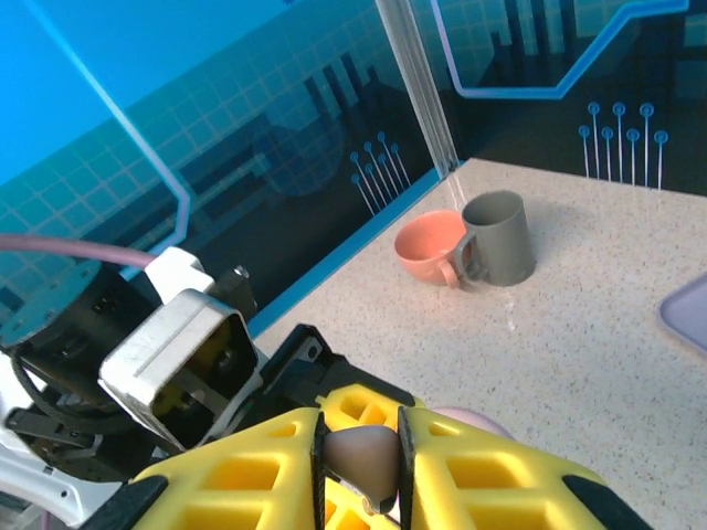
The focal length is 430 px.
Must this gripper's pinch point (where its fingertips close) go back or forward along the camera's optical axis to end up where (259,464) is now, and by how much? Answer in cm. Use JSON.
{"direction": "back", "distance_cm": 2.3}

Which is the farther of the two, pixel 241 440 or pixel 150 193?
pixel 150 193

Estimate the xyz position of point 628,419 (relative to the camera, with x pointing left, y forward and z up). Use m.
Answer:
(-0.272, 0.427, -0.149)

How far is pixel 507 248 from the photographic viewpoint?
0.573 meters

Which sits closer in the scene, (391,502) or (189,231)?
(391,502)

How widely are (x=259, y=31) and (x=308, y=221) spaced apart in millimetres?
336

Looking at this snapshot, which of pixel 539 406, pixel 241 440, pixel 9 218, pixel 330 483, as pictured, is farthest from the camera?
pixel 9 218

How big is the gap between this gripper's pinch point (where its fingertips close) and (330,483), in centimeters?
7.5

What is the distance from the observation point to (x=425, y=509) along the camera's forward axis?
0.058 metres

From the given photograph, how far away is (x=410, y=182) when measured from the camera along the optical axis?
96.2cm

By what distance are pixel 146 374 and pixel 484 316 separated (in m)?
0.530

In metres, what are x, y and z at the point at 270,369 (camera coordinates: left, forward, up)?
(0.039, 0.201, -0.046)

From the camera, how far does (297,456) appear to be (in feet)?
0.224

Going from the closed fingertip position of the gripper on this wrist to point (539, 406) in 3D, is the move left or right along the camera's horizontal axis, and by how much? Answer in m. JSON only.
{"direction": "right", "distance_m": 0.202}

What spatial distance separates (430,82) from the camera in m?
0.866

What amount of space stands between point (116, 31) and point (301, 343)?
607 millimetres

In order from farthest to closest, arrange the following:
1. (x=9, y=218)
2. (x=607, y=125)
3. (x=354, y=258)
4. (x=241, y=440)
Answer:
(x=354, y=258)
(x=607, y=125)
(x=9, y=218)
(x=241, y=440)

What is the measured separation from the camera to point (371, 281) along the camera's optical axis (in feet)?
2.493

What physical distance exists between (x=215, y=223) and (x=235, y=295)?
62.7 centimetres

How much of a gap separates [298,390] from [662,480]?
381 mm

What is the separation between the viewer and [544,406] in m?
0.472

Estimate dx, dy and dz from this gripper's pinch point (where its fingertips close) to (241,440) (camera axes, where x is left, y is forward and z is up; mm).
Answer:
(21, -19, 5)

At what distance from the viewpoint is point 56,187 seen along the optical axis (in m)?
0.608

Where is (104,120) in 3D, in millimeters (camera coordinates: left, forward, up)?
(360, 615, 213)

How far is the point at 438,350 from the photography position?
587 millimetres

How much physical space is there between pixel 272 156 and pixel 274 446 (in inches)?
29.37

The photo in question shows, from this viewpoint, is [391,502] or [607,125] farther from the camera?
[607,125]
